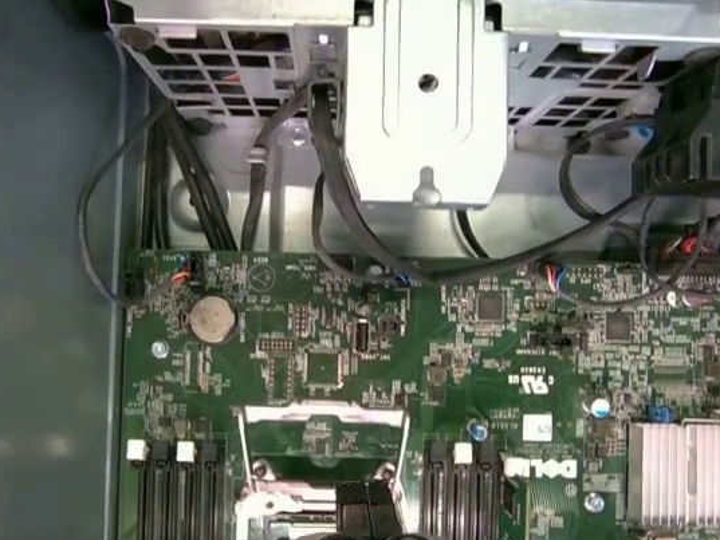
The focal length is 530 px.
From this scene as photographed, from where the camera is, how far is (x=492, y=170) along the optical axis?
0.160 m

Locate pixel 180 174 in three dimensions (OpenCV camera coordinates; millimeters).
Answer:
(-86, -45, 251)

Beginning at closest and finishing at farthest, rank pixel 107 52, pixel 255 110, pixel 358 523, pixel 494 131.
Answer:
pixel 358 523 < pixel 494 131 < pixel 107 52 < pixel 255 110

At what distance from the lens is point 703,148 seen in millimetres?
171

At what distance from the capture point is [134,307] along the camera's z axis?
0.231 meters

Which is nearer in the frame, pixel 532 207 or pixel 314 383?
pixel 314 383

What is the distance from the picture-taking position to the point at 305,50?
7.00 inches

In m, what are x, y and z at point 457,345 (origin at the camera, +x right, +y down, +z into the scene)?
(0.043, 0.033, 0.238)

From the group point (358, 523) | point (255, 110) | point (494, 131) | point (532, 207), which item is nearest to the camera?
point (358, 523)

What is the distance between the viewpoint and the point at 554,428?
23.9 cm

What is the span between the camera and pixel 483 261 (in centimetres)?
24.0

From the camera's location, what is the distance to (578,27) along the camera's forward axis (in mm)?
166

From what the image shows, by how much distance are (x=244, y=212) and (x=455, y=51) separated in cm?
13.0

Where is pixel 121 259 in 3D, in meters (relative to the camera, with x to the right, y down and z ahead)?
(-0.104, -0.005, 0.227)

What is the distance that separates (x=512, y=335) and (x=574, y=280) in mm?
37

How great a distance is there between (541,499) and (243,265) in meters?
0.168

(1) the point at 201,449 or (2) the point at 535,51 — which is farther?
(1) the point at 201,449

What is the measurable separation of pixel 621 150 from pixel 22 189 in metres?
0.254

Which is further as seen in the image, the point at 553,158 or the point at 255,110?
the point at 553,158

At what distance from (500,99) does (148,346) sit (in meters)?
0.174

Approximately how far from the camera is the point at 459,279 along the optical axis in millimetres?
228

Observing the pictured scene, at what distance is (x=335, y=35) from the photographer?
0.166m

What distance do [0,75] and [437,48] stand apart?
0.123m
